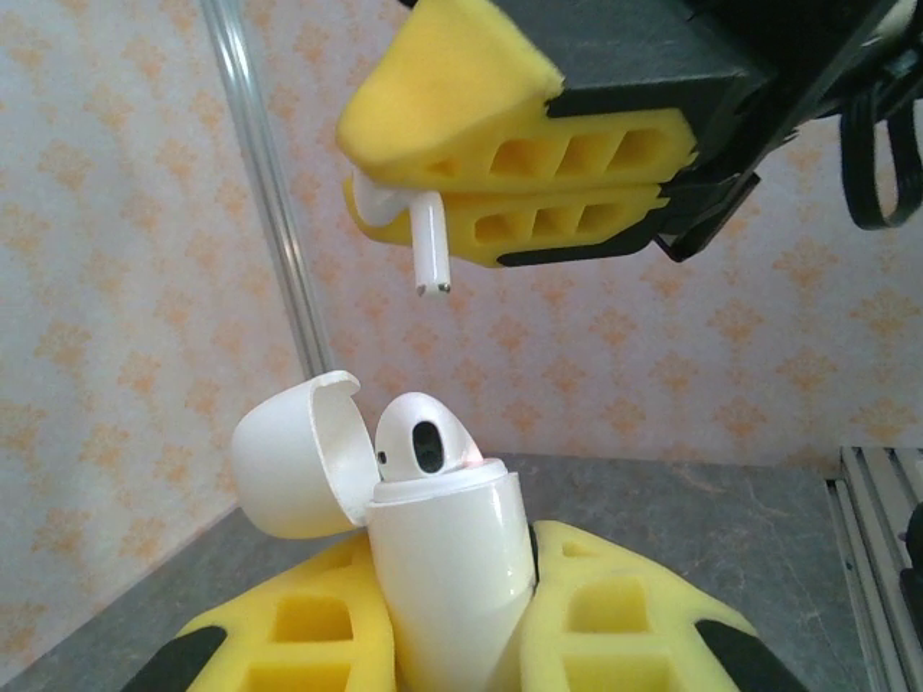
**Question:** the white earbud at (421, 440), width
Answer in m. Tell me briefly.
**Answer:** Close to 0.012 m.

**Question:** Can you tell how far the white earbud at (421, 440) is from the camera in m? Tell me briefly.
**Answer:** About 0.072 m.

